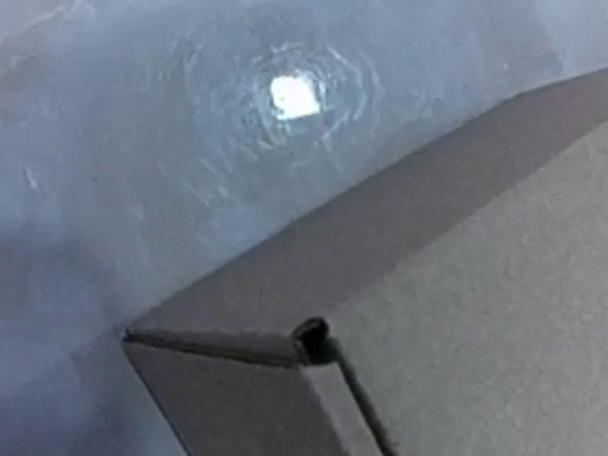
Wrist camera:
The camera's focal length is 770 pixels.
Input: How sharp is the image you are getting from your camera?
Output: Somewhat soft and grainy
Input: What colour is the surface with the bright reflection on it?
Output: Bluish grey
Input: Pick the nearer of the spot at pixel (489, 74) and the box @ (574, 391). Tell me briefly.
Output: It's the box @ (574, 391).
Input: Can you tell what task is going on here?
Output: Unclear; perhaps approaching or handling a box
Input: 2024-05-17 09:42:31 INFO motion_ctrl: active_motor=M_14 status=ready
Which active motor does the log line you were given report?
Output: M_14
